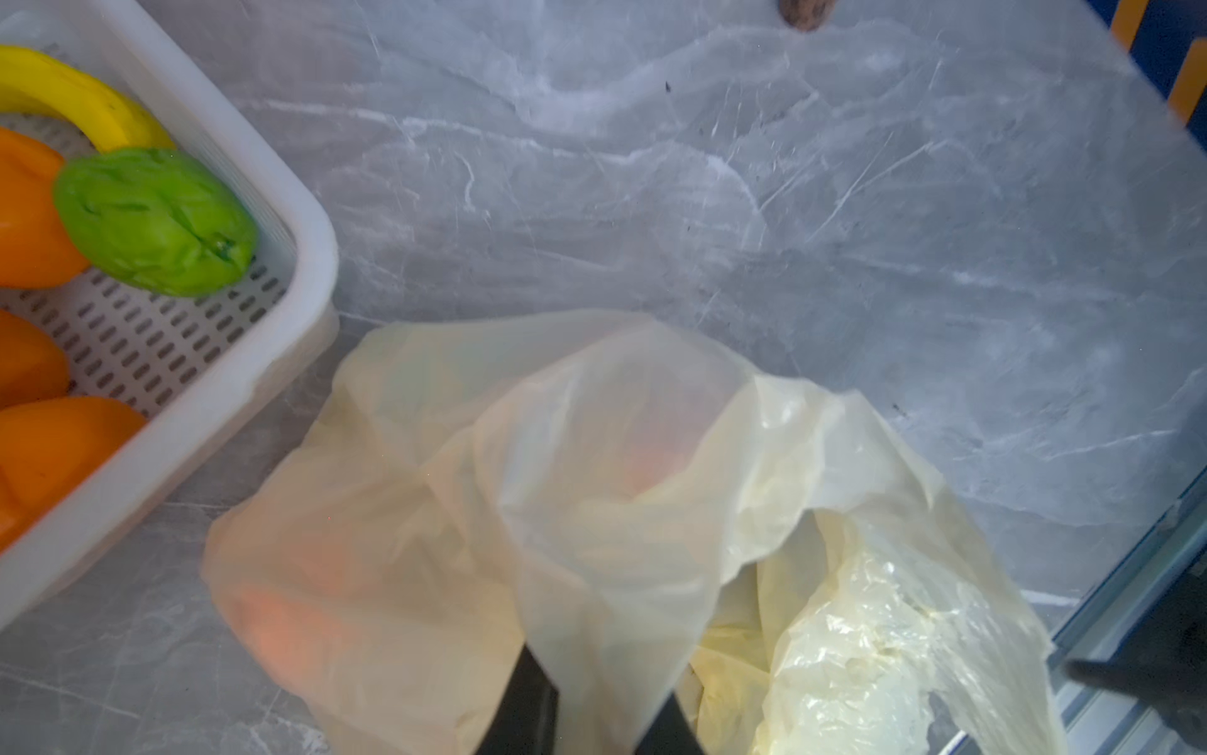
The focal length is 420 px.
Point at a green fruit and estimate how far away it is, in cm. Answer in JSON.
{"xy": [157, 224], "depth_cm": 19.6}
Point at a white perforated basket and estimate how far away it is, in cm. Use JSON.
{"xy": [161, 352], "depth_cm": 24.6}
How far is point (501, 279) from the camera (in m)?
0.28
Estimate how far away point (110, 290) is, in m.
0.25
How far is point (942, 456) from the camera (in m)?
0.29
